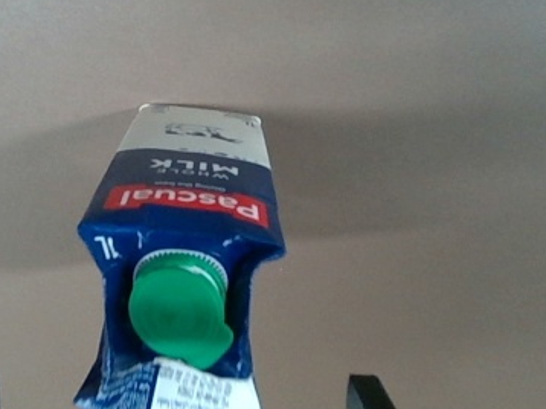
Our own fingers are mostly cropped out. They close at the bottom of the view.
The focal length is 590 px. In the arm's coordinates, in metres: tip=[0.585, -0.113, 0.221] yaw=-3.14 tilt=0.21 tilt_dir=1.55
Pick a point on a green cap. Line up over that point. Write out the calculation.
Green cap: at (176, 305)
Going straight down, the gripper lands at: (177, 363)
Error right in the image ≈ 0.000 m
Error up in the image ≈ 0.020 m
Image right, in the arm's axes = (cos(yaw), sin(yaw)) = (cos(-3.14), sin(-3.14)) = (-1.000, -0.002)
Image up, in the arm's axes = (-sin(yaw), cos(yaw)) = (0.002, -1.000)
Move = error right × image right + error up × image up = 0.000 × (-1.000, -0.002) + 0.020 × (0.002, -1.000) = (0.000, -0.020) m
Goal = tip + move = (0.585, -0.113) + (0.000, -0.020) = (0.585, -0.133) m
Distance to move = √(0.000² + (-0.020)²) = 0.02000 m
Lined up to begin with (within 0.02 m)? 0.02000 ≥ 0.02, so no
